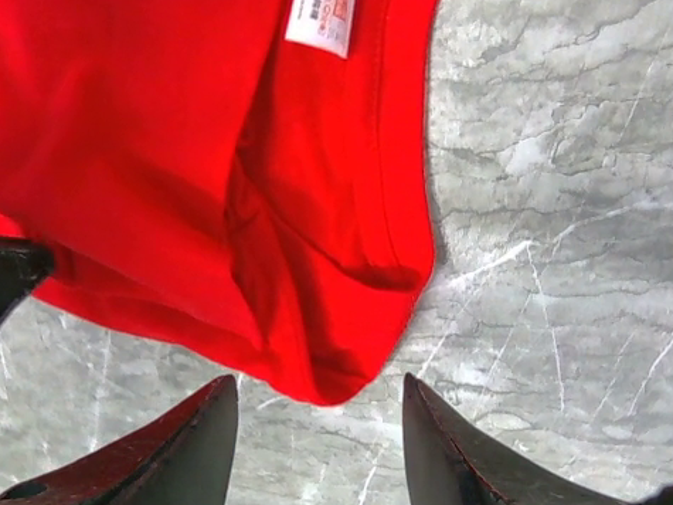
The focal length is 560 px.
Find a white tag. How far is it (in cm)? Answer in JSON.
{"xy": [320, 17], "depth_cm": 16.1}
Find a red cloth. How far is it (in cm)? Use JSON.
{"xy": [217, 173], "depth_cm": 19.9}
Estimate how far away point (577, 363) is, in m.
0.202
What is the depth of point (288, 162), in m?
0.204
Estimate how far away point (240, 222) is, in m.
0.212
